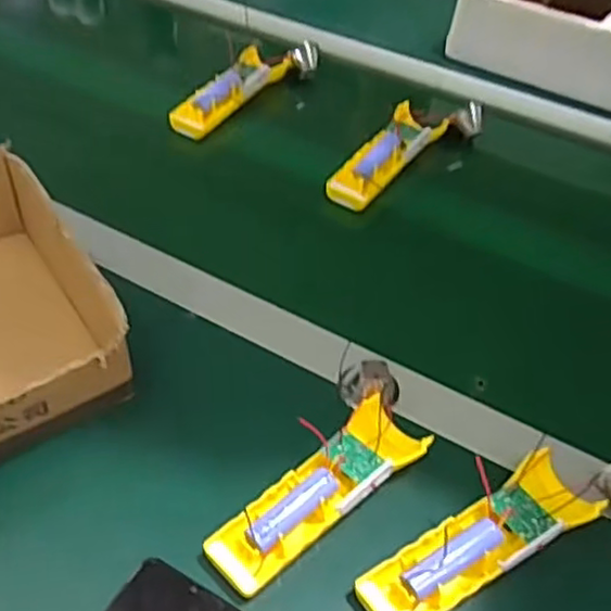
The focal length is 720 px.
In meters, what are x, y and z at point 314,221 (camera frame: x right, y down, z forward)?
(0.005, -0.080, 0.740)

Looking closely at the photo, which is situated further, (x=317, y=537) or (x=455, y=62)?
(x=455, y=62)

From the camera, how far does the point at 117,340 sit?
17.81 inches

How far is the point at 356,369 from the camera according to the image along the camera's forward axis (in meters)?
0.521

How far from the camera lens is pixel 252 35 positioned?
860 millimetres

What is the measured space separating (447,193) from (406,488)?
1.301ft

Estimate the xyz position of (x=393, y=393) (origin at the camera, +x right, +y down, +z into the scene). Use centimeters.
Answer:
(6.2, 6.6, 53.1)

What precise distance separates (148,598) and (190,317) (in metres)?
0.241

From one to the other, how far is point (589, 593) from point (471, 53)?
25.62 inches

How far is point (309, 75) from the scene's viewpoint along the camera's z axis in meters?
0.866

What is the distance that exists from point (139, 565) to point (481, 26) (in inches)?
28.33

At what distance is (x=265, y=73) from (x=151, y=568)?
573mm

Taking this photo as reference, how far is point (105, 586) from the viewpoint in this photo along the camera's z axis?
404 millimetres

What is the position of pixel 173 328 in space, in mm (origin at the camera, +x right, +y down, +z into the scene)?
(-108, 20, 568)

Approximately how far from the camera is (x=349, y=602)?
1.367ft

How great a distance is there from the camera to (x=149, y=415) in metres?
0.504

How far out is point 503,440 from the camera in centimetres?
49.7

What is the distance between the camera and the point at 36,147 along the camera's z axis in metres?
0.727

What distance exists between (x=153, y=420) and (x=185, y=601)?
0.462 feet
